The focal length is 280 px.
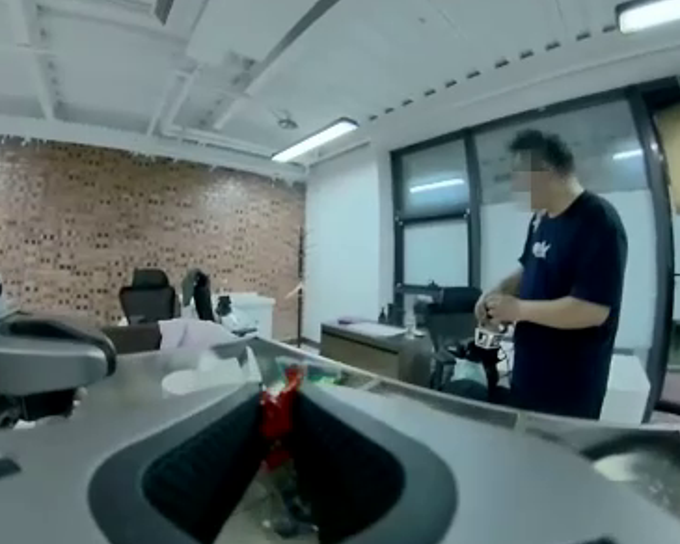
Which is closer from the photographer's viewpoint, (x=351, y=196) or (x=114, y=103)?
(x=114, y=103)

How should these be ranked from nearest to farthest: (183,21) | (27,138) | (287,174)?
(183,21), (27,138), (287,174)

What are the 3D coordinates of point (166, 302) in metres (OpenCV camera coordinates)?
(-1.448, 0.294, 2.103)

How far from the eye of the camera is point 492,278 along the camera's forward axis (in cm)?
267.8

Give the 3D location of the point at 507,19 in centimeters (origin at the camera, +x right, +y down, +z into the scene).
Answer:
(131.3, -172.6, 148.4)

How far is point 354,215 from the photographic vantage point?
10.997 feet

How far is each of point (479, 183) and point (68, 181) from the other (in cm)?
431.6

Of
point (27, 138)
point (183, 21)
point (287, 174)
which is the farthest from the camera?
point (287, 174)

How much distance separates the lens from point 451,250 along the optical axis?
2.89m

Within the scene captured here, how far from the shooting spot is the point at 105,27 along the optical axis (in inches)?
42.34

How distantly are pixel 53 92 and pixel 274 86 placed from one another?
2.21 metres

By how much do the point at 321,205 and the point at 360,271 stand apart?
1.10 m

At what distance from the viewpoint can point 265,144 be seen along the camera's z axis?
3116mm

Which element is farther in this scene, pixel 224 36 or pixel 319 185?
pixel 319 185

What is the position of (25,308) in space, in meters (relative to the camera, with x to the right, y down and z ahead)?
(-3.194, 0.501, 1.825)

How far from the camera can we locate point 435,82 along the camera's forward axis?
2324 mm

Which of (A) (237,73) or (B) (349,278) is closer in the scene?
(A) (237,73)

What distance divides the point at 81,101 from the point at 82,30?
105.9 cm

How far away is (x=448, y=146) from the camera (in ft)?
9.32

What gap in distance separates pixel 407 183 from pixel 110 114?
3450 mm

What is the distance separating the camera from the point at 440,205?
2955 millimetres

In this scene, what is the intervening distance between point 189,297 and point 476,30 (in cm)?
327.8

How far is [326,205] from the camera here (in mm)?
3680
